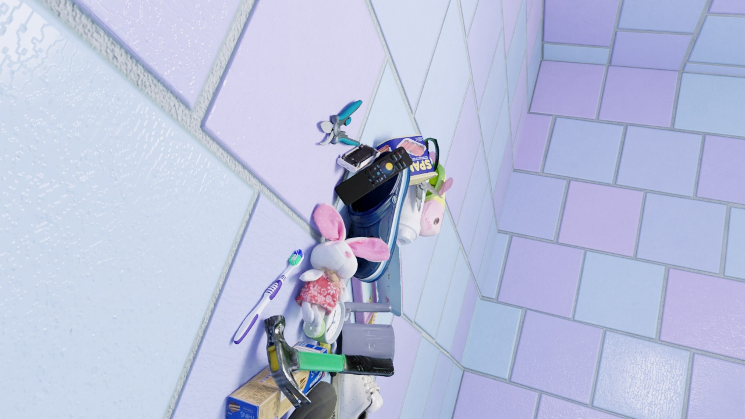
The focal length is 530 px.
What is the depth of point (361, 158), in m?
0.950
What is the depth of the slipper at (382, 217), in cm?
99.7
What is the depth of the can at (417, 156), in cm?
109.4
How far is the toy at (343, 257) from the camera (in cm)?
88.7
